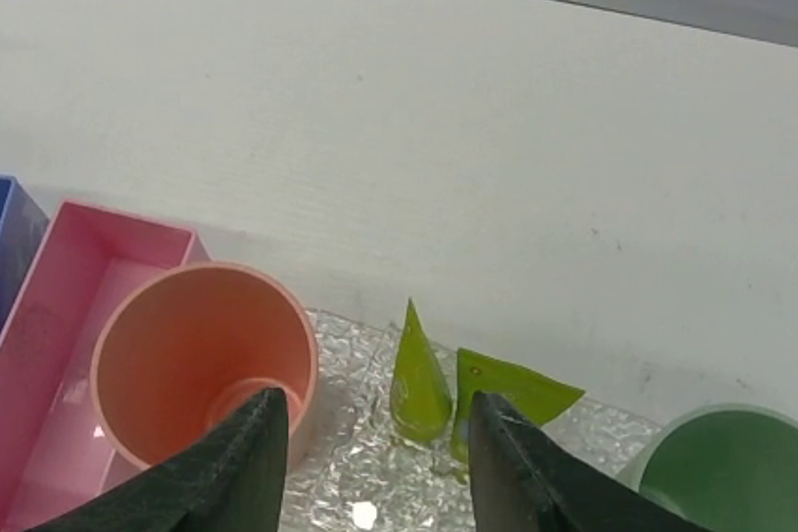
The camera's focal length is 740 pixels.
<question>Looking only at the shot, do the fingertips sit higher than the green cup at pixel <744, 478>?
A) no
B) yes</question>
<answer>B</answer>
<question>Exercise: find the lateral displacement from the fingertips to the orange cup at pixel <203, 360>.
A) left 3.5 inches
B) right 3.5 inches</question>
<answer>A</answer>
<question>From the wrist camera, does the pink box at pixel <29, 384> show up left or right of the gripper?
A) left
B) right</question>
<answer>A</answer>
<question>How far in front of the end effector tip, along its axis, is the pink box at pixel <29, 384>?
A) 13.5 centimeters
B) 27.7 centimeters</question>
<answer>A</answer>
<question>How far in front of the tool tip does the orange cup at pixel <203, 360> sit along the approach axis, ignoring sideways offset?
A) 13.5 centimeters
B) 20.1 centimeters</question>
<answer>A</answer>
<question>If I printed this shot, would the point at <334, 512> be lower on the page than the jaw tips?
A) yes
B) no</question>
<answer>A</answer>
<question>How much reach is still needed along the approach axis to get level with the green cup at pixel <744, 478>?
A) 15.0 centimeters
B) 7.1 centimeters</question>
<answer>B</answer>
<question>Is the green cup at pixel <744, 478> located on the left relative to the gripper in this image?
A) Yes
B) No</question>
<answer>B</answer>
